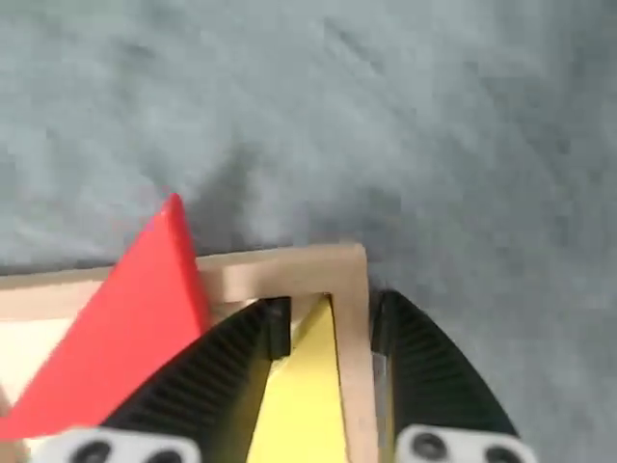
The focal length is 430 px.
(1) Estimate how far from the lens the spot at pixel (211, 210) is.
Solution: 11.5 cm
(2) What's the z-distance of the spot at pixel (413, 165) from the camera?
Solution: 11.1 cm
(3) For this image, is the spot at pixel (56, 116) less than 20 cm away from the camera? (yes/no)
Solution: yes
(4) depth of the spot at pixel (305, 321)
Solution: 12.9 cm
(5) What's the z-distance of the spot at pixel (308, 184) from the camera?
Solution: 11.2 cm
